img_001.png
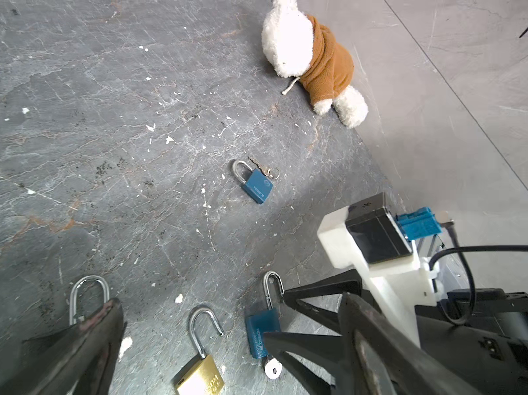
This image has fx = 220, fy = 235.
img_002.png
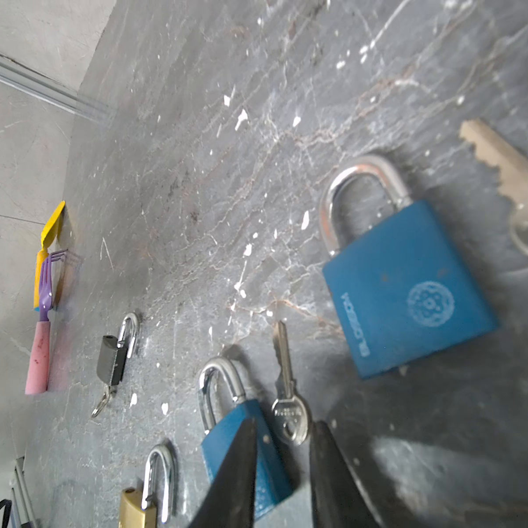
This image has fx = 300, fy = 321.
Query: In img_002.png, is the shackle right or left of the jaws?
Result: right
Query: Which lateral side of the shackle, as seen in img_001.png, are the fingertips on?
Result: right
